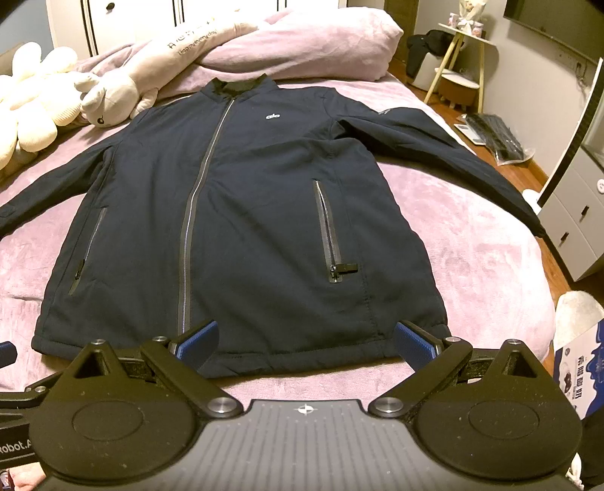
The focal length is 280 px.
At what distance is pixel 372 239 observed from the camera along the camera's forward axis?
0.330 meters

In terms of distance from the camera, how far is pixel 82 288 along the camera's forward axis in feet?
0.943

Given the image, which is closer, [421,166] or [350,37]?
[421,166]

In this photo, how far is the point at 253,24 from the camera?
68.8cm

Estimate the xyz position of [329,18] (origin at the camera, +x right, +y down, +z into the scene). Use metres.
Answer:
(0.072, -0.712, 0.621)

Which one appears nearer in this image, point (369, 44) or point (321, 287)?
point (321, 287)

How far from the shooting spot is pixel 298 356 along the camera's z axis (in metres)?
0.273

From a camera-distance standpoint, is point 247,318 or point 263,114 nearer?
point 247,318

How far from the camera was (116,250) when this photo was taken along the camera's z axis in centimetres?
32.4

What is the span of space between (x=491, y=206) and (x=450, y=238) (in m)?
0.135

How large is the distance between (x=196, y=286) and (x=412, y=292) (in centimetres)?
24.0

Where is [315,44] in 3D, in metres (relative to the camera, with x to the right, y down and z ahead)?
(0.028, -0.598, 0.631)

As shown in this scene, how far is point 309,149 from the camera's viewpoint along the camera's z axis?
42.7cm

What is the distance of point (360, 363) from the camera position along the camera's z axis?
0.921ft

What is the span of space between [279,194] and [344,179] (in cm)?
9.8

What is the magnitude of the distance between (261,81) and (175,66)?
0.901ft

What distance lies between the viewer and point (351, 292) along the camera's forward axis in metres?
0.298
